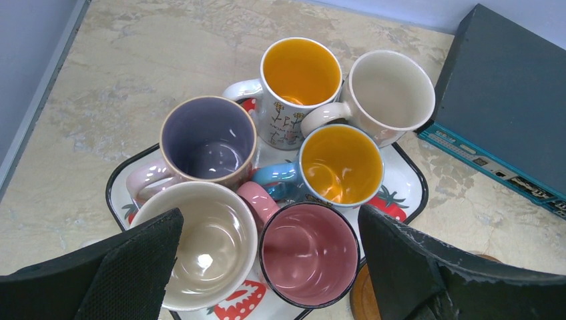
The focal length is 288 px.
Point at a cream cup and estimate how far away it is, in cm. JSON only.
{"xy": [204, 243], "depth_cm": 32.4}
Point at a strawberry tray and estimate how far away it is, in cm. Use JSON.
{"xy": [408, 175], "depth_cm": 40.6}
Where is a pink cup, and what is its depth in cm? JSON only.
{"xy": [308, 253], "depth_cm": 33.2}
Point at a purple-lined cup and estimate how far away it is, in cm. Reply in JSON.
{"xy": [207, 140], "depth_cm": 34.3}
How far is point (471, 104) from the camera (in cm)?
42.5
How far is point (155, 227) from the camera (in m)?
0.115
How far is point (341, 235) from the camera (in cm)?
26.3
